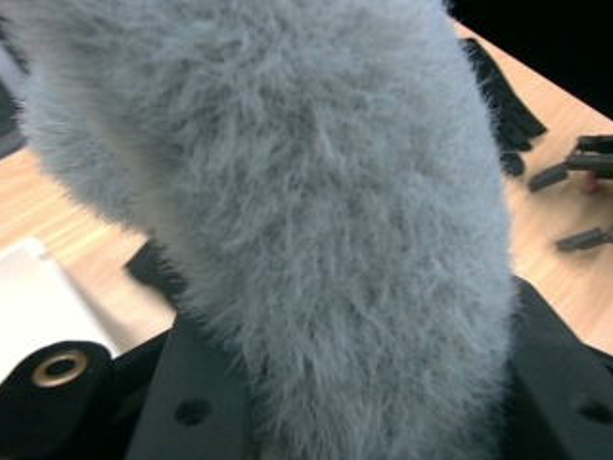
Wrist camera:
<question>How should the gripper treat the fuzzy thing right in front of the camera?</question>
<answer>Grip it gently; it looks soft</answer>
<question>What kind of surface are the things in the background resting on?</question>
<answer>A light wood-look surface</answer>
<question>Please give distance of point [481, 60] from point [246, 169]. Report lengths in inches. Round it.</question>
<answer>23</answer>
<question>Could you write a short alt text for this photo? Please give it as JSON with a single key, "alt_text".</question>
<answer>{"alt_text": "A fluffy grey object seen close up between black gripper parts, with other dark items behind it."}</answer>
<question>What is the distance between the camera and point [85, 236]? Report lengths in inches. Round it.</question>
<answer>15</answer>
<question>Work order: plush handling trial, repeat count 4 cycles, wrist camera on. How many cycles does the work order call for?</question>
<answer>4 cycles</answer>
